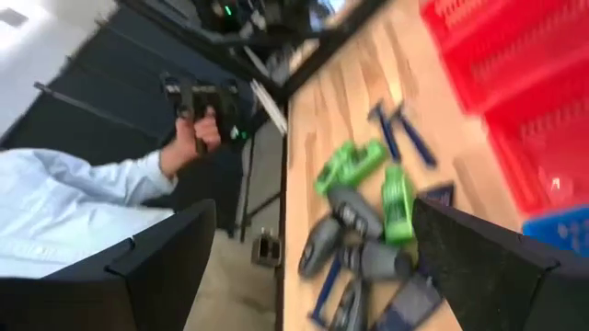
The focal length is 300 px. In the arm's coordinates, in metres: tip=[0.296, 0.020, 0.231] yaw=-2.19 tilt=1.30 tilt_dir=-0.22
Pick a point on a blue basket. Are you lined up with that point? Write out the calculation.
Blue basket: at (559, 229)
Going straight down, the gripper lands at: (579, 323)
Offset right in the picture ≈ 0.029 m, after correcting for the viewing angle (in raw pixels, the point is left of the landing spot)
Offset up in the picture ≈ 0.047 m
Picture right, in the arm's axes = (cos(yaw), sin(yaw)) = (cos(-2.19), sin(-2.19)) = (-0.580, -0.814)
Picture up, in the arm's axes = (-sin(yaw), cos(yaw)) = (0.814, -0.580)
Move = offset right * picture right + offset up * picture up = 0.029 * (-0.580, -0.814) + 0.047 * (0.814, -0.580) = (0.021, -0.051) m
Target = tip + move = (0.296, 0.020) + (0.021, -0.051) = (0.317, -0.031) m
Distance to move = sqrt(0.021^2 + (-0.051)^2) = 0.055 m
Lined up (within 0.02 m)? 0.055 >= 0.02, so no
